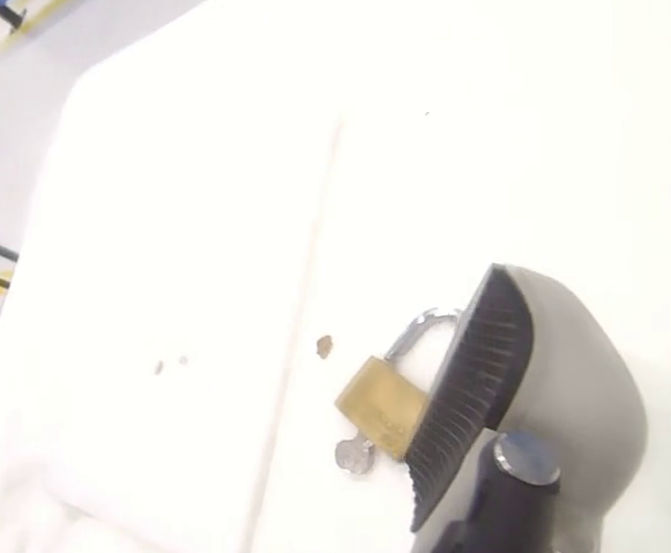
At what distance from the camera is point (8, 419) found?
18.11 inches

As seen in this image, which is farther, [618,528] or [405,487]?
[405,487]

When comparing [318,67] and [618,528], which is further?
[318,67]

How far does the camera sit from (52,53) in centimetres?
237.9

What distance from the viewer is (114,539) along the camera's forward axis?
347 millimetres

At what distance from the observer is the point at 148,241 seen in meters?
0.45

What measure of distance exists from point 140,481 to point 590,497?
32.6 centimetres

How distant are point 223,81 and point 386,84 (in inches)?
6.70

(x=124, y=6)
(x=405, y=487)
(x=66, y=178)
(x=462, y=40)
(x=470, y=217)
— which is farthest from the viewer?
(x=124, y=6)

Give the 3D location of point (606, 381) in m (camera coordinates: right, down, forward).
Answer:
(0.042, 0.017, 0.099)

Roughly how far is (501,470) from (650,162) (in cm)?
23.3

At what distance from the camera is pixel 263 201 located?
39.2cm

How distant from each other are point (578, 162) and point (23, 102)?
2699 millimetres

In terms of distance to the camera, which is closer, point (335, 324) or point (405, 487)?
point (405, 487)

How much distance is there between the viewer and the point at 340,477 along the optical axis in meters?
0.29

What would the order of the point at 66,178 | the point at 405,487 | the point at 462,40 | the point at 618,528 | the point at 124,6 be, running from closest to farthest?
the point at 618,528, the point at 405,487, the point at 462,40, the point at 66,178, the point at 124,6

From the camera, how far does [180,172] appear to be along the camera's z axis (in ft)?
1.50

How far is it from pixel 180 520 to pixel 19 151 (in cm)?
236.5

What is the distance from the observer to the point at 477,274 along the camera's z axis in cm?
29.6

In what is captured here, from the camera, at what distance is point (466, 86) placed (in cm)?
34.4

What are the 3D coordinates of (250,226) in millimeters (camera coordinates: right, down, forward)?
(-60, -34, 390)

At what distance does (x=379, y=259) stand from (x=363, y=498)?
0.422ft

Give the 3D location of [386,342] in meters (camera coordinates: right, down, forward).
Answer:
(0.025, 0.035, 0.307)
